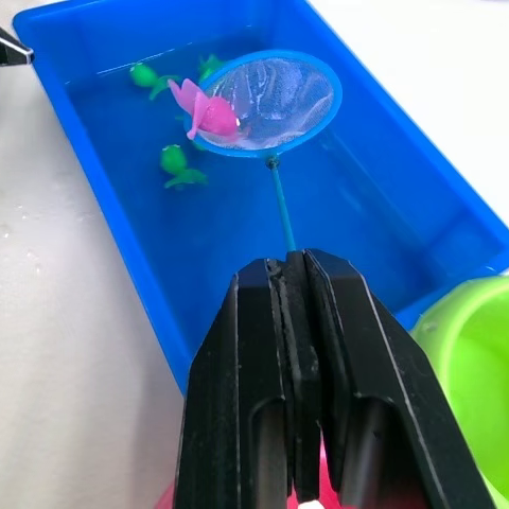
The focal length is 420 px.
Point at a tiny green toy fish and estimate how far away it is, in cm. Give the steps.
Pixel: (173, 161)
Endpoints: (181, 148), (185, 183)
Apparent size = sqrt((185 - 181)**2 + (183 - 148)**2) = 35 px
Actual size ~ 2.4 cm
Depth = focal length * actual size / apparent size = 420 * 2.4 / 35 = 28.8 cm
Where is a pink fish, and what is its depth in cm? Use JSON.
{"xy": [213, 116], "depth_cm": 20.4}
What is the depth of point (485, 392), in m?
0.23
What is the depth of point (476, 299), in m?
0.18
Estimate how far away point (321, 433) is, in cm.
6.6
